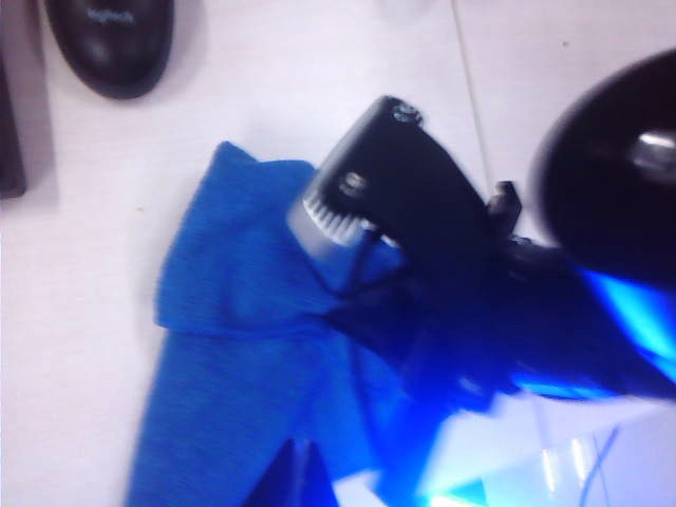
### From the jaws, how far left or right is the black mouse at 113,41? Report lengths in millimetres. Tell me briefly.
110 mm to the left, approximately.

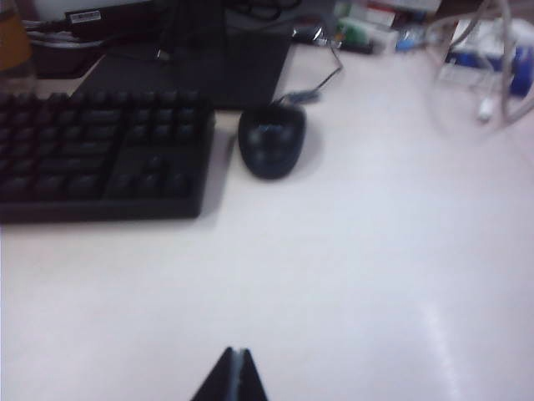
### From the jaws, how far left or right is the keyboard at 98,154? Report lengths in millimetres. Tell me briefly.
129 mm to the left, approximately.

